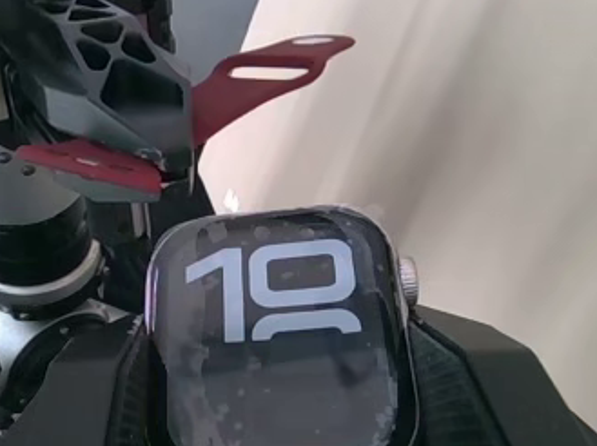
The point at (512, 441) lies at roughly 68 mm from the camera.
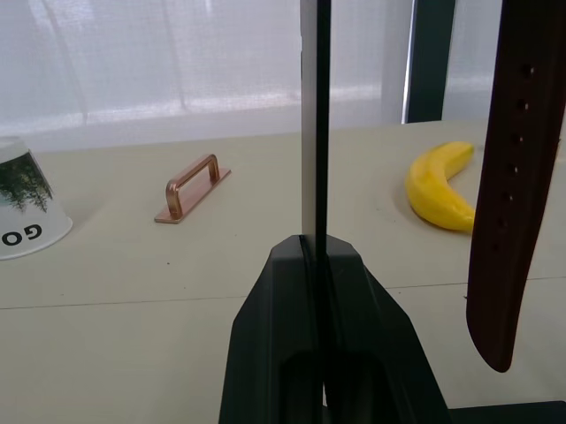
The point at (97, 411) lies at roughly 167 mm from the camera.
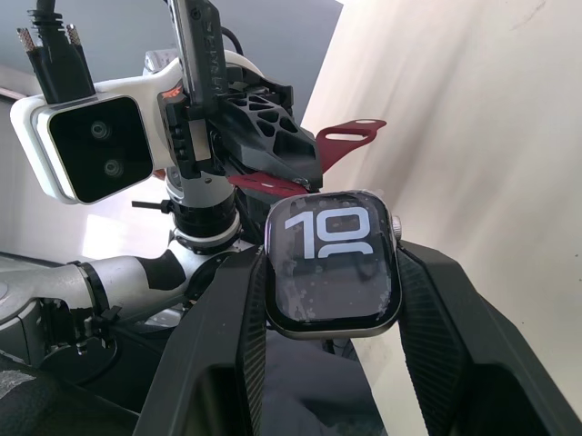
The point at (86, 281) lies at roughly 293 mm from the camera.
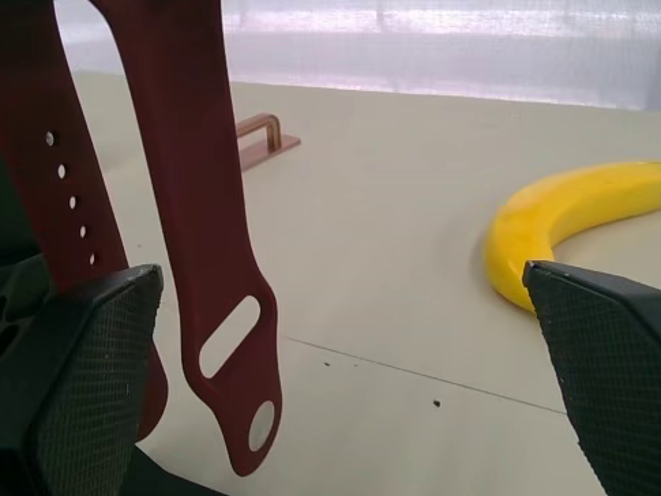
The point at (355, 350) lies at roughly 255 mm from the camera.
